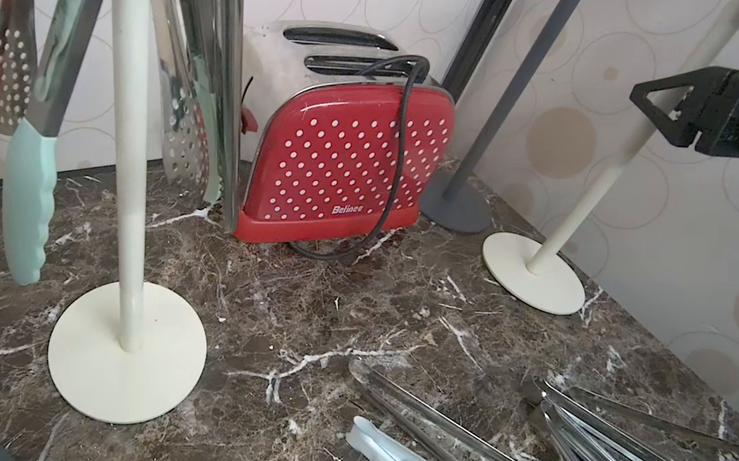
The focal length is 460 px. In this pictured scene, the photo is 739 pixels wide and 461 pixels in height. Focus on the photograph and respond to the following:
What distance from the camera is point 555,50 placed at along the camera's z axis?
80.3 centimetres

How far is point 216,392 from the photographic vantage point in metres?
0.393

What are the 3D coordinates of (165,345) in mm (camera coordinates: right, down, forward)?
(-191, 101, 397)

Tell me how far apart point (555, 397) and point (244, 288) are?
343 millimetres

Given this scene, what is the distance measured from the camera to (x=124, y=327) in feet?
1.175

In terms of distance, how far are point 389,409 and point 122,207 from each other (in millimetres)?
303

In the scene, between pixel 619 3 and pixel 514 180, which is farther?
pixel 514 180

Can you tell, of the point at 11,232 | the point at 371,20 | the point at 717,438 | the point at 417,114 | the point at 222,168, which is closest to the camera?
the point at 11,232

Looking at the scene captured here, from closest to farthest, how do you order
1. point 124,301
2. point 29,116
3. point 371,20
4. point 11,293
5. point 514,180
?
point 29,116, point 124,301, point 11,293, point 371,20, point 514,180

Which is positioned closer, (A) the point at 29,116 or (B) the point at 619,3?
(A) the point at 29,116

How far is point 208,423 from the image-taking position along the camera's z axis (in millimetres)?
373

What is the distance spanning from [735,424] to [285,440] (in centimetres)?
54.8

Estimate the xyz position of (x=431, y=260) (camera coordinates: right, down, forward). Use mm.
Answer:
(73, 37, 646)

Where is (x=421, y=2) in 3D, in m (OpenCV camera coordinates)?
(0.071, -0.331, 0.749)

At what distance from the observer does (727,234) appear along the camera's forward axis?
705mm

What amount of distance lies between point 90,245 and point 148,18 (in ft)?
1.046

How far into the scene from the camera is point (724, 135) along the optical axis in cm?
47.2

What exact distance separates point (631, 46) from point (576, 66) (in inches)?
2.77

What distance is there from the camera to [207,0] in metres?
0.210

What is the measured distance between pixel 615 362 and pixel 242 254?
469 mm

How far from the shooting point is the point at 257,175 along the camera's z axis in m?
0.477

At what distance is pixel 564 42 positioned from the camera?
79.1cm

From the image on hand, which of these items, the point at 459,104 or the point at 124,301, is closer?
the point at 124,301
